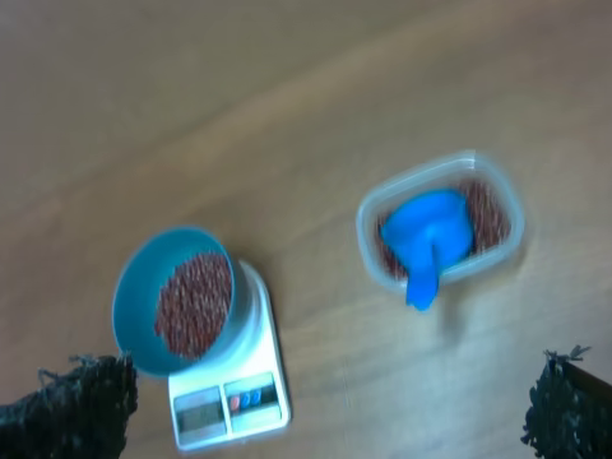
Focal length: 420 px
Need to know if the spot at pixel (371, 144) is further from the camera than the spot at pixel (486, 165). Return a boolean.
True
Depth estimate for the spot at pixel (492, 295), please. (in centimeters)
It's roughly 42.9 cm from the lens.
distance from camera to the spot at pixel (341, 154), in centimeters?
The spot at pixel (341, 154) sits about 56.3 cm away.
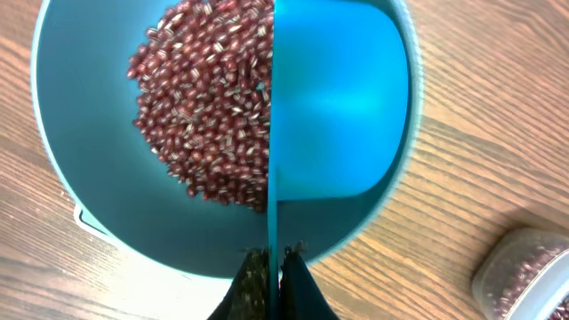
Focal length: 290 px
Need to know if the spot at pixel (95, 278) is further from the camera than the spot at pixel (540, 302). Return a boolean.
True
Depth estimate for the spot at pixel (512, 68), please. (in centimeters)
It's roughly 21.6 cm from the lens.
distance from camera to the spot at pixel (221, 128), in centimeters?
The spot at pixel (221, 128) sits about 17.3 cm away.
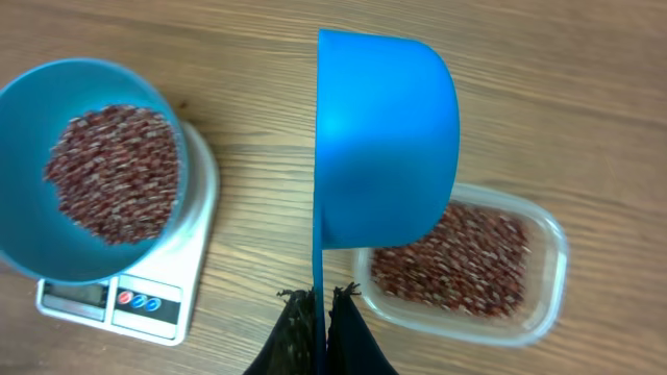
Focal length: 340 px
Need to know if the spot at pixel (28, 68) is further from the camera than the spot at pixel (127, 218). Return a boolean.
True
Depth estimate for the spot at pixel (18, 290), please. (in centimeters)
It's roughly 34.9 cm from the lens.
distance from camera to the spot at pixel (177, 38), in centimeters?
The spot at pixel (177, 38) sits about 35.3 cm away.
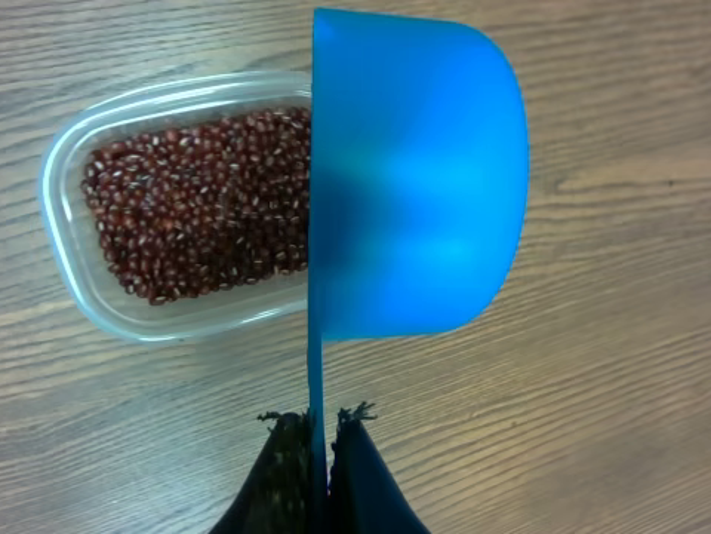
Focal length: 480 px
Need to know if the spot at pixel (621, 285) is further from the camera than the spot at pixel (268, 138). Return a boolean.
True
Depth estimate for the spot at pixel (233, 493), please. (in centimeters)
It's roughly 33.6 cm from the lens.
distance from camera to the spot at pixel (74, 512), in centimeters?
The spot at pixel (74, 512) sits about 30.3 cm away.
